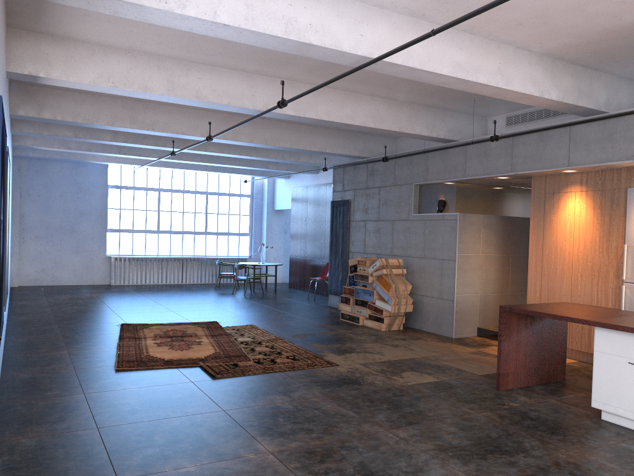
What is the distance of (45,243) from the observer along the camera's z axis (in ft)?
51.2

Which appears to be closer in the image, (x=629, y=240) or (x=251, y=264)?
(x=629, y=240)

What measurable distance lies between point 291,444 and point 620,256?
5.26 m

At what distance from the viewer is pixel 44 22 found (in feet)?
20.1

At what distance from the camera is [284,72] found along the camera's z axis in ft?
25.4

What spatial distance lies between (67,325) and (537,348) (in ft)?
25.0

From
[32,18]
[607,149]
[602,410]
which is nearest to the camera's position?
[602,410]

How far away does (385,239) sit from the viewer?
36.7ft

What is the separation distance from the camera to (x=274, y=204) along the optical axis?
18614 millimetres

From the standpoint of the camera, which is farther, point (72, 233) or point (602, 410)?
point (72, 233)

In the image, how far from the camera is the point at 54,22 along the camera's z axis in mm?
6112

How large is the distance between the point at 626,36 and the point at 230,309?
8942mm

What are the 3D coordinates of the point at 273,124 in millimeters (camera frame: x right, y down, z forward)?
(-1357, -2528, 11088)

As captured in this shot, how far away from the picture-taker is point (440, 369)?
7105 millimetres

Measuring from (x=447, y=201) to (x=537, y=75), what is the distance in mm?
3358

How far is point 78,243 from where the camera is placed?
52.6 ft

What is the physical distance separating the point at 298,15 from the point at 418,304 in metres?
6.34

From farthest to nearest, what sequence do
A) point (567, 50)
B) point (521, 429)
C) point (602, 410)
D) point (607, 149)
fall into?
point (607, 149) → point (567, 50) → point (602, 410) → point (521, 429)

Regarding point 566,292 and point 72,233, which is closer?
point 566,292

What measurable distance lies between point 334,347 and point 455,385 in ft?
7.96

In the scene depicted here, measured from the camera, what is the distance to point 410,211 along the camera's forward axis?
1048 centimetres

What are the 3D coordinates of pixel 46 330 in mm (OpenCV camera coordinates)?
(-4777, 1308, 8903)

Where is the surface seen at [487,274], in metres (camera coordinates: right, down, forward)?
(2.61, 0.43, 9.73)
